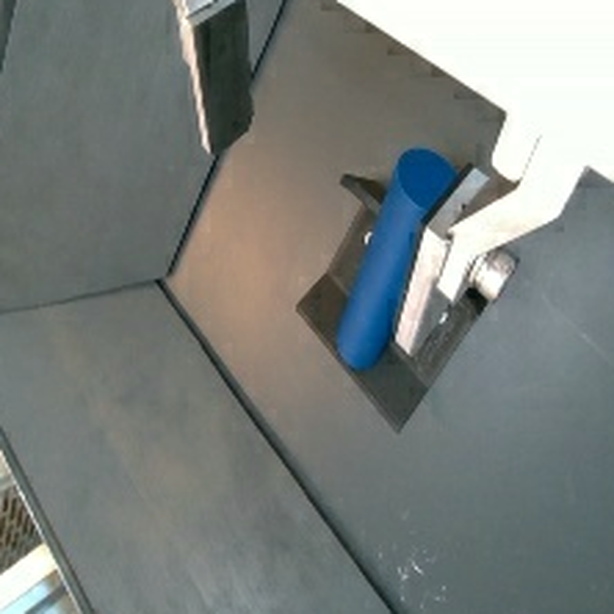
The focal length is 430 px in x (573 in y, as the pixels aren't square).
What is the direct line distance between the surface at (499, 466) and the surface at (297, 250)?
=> 22.6 cm
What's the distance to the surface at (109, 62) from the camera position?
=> 39.4 cm
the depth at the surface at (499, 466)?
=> 35.7 cm
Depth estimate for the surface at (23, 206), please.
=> 44.1 cm
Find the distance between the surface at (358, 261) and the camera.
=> 38.6 cm
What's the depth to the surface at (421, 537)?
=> 39.4 cm
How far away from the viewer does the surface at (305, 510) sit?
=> 43.0 cm
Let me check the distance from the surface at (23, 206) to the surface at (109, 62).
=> 15.4 cm
